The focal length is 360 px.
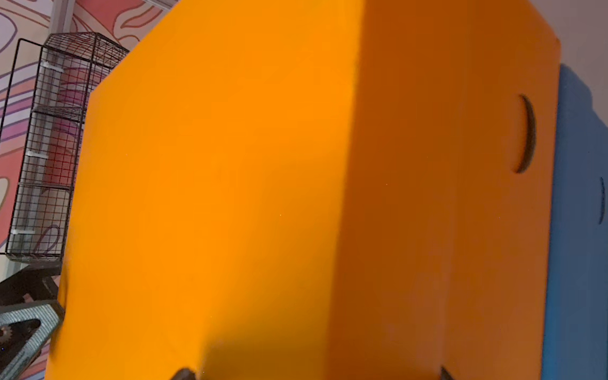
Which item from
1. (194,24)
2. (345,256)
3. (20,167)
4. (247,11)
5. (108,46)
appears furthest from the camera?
(108,46)

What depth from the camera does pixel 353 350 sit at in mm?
69

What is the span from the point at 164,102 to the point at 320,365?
0.431 ft

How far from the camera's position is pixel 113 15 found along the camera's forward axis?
0.771m

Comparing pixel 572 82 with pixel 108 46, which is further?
pixel 108 46

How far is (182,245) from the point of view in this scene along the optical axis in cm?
11.9

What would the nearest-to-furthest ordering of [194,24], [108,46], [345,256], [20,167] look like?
[345,256] → [194,24] → [20,167] → [108,46]

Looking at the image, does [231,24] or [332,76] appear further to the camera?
[231,24]

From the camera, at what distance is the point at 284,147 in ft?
0.269

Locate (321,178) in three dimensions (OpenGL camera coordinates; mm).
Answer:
(4, 2, -72)

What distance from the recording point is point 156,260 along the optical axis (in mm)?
138

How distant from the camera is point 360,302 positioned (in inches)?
2.79

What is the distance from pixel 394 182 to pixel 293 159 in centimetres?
2.2

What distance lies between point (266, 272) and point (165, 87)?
11.6cm

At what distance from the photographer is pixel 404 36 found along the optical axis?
74 millimetres

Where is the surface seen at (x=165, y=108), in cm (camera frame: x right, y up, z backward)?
(-5.9, 3.3, -15.7)

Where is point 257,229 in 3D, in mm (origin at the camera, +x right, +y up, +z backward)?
(-11, -9, -87)

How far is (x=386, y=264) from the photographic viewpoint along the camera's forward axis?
2.92 inches

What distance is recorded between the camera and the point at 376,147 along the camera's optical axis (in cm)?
7.2

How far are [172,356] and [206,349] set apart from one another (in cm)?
2.3

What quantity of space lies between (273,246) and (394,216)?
0.090 ft

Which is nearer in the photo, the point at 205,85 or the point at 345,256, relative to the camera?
the point at 345,256
